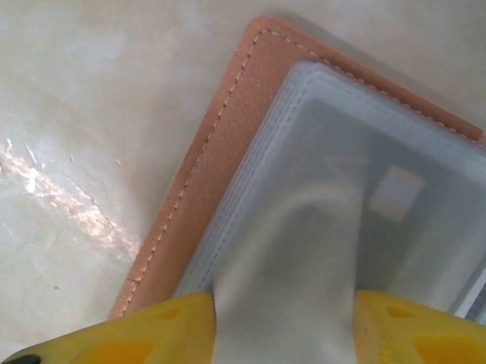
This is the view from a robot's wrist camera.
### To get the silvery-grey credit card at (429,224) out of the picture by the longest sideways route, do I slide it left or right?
Left.

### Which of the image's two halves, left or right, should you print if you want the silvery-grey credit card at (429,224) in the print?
Right.

